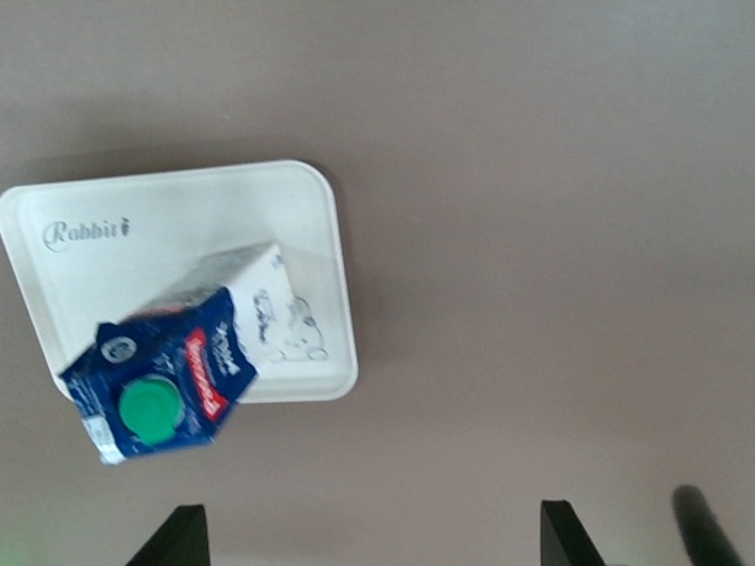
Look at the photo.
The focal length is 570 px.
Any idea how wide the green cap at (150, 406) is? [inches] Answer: 1.3 in
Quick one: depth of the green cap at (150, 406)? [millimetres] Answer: 315 mm
